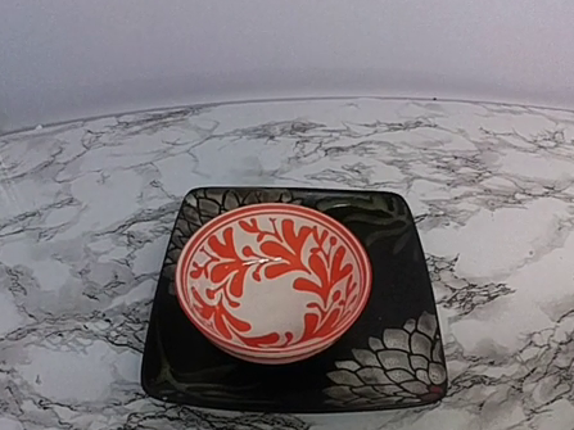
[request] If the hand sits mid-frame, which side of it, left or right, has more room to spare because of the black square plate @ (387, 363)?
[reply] left
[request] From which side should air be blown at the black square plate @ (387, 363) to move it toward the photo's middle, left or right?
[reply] right
